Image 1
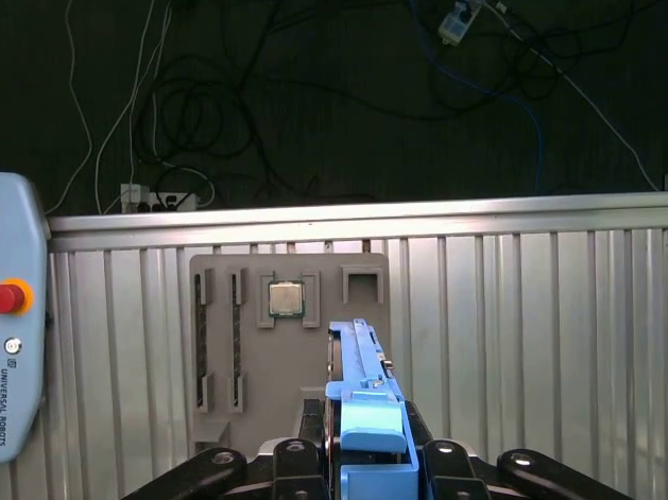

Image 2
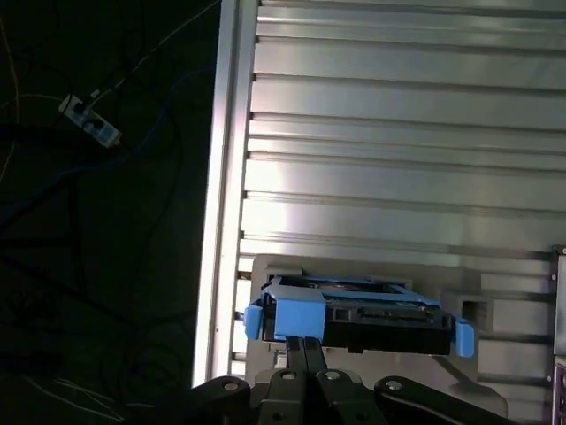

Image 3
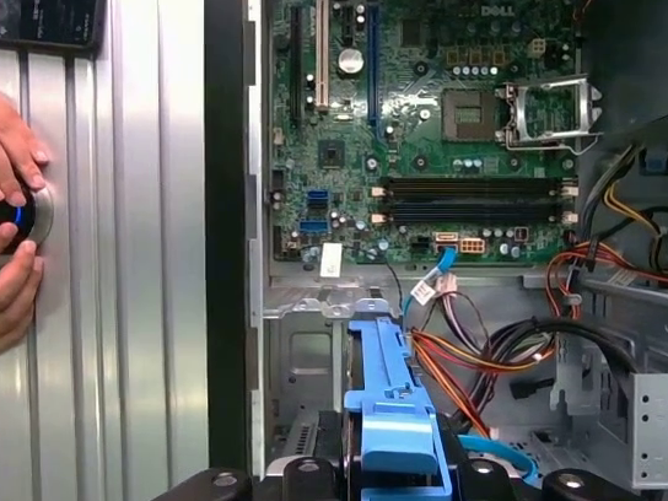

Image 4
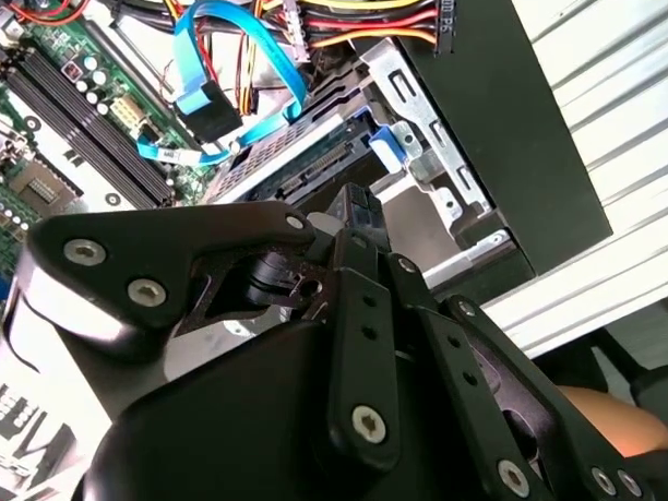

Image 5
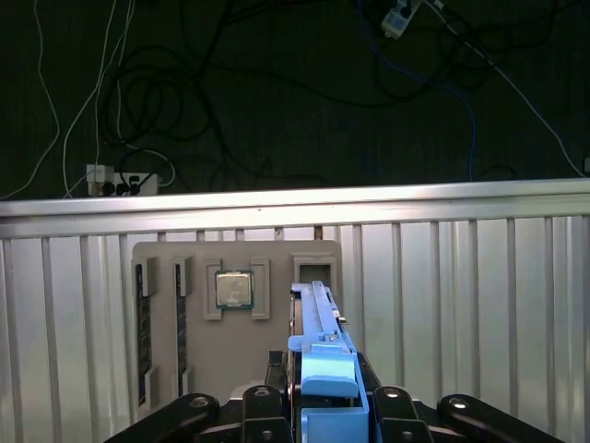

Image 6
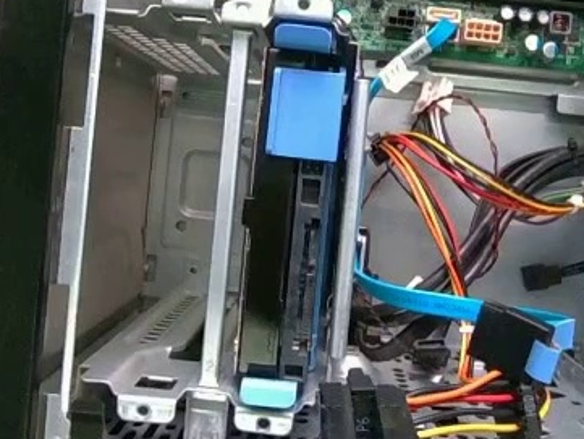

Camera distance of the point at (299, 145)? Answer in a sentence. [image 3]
It's 0.39 m away.
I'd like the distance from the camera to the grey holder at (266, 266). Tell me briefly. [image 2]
Depth: 0.33 m.
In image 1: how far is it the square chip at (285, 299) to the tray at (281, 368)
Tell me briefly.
Somewhere around 0.08 m.
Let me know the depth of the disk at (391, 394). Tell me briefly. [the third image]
Roughly 0.14 m from the viewpoint.
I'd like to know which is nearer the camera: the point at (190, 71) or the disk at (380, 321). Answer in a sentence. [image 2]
I'd say the disk at (380, 321).
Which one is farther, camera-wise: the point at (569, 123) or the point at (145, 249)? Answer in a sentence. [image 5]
My answer is the point at (569, 123).
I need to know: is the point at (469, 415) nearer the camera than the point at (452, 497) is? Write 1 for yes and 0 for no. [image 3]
0
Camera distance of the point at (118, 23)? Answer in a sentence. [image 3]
It's roughly 0.41 m from the lens.
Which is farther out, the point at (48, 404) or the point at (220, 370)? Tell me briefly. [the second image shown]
The point at (48, 404), by depth.
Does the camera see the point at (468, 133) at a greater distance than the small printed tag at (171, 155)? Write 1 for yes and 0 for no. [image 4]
0
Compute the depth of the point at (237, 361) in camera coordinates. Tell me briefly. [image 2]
0.34 m from the camera.
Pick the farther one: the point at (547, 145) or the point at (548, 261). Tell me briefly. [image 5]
The point at (547, 145), I'd say.
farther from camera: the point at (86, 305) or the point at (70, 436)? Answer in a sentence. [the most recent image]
The point at (86, 305) is the more distant one.
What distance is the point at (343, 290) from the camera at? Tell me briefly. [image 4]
Estimated at 0.09 m.
